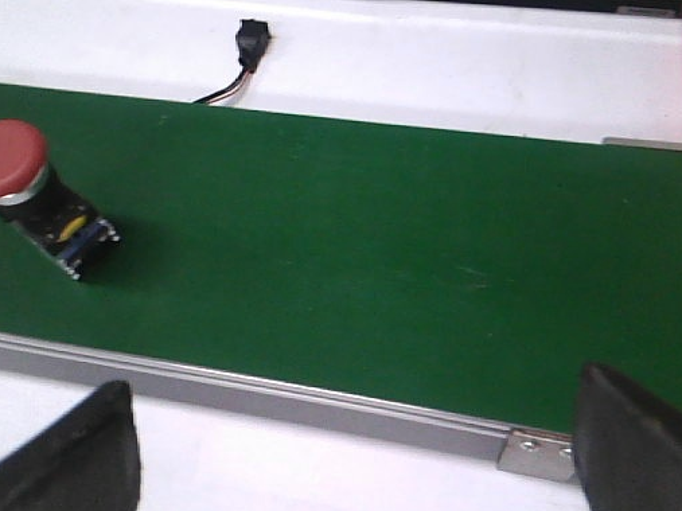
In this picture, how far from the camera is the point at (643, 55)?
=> 44 cm.
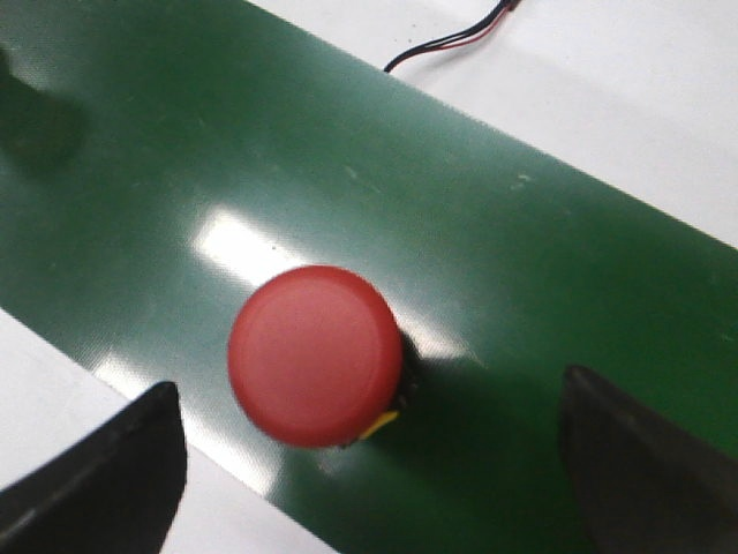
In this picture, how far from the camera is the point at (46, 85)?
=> 23 cm.
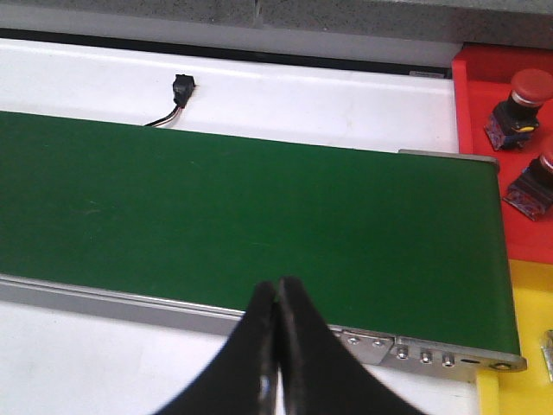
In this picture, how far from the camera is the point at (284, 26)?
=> 46 cm.
